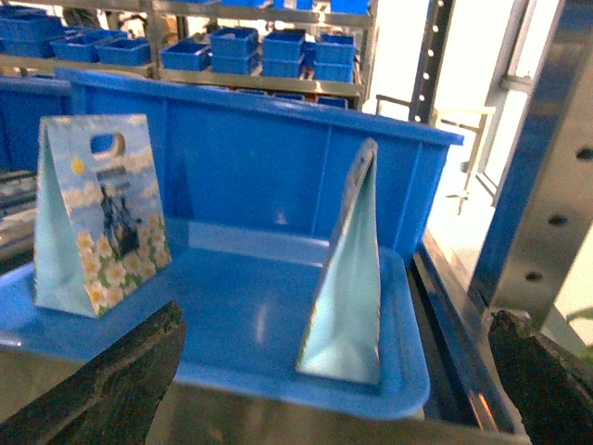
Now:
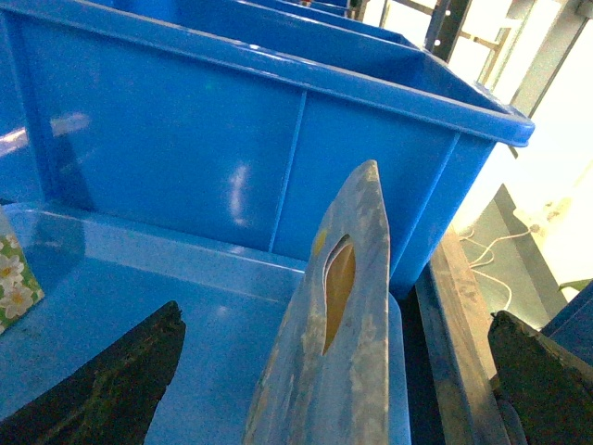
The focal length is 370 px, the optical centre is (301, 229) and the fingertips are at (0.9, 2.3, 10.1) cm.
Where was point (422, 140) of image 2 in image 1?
[401, 151]
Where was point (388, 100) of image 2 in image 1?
[378, 127]
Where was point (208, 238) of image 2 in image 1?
[271, 229]
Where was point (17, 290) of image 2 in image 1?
[161, 251]
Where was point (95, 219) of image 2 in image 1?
[196, 221]
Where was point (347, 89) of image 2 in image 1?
[354, 122]
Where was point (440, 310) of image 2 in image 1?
[432, 270]
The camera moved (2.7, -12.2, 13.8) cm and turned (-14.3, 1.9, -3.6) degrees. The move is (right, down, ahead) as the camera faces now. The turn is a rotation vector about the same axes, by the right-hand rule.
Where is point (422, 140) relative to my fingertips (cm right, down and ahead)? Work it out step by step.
Match in image 1: (401, 151)
Lens distortion: small
Without the rotation = (401, 151) rotated by (14.3, -1.9, 3.6) degrees = (404, 55)
Shift in y = 55 - 140 = -85 px
Pixels from centre = 55 - 229 = -174 px
Depth = (focal length × move down - pixels from centre × move ahead) / shift = (370 × (-12.2) - (-174) × 13.8) / (-85) = (-4514 - (-2401.2)) / (-85) = -2112.8 / (-85) = 24.9 cm
Right of the camera = (x - centre x) × depth / focal length = (422 - 301) × 24.9 / 370 = 8.1 cm
Down from the camera = (y - centre y) × depth / focal length = (140 - 229) × 24.9 / 370 = -6.0 cm
From the fingertips = (right, down, depth) - fingertips = (8.1, -6.0, 24.9) - (0.9, 2.3, 10.1) = (7.2, -8.3, 14.8) cm
Between the fingers? no
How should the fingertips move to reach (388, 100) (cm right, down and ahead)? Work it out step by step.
Match in image 1: (378, 127)
Lens distortion: small
Without the rotation = (378, 127) rotated by (14.3, -1.9, 3.6) degrees = (383, 25)
Shift in y = 25 - 100 = -75 px
Pixels from centre = 25 - 229 = -204 px
Depth = (focal length × move down - pixels from centre × move ahead) / shift = (370 × (-12.2) - (-204) × 13.8) / (-75) = (-4514 - (-2815.2)) / (-75) = -1698.8 / (-75) = 22.7 cm
Right of the camera = (x - centre x) × depth / focal length = (388 - 301) × 22.7 / 370 = 5.3 cm
Down from the camera = (y - centre y) × depth / focal length = (100 - 229) × 22.7 / 370 = -7.9 cm
From the fingertips = (right, down, depth) - fingertips = (5.3, -7.9, 22.7) - (0.9, 2.3, 10.1) = (4.4, -10.2, 12.6) cm
Between the fingers? no
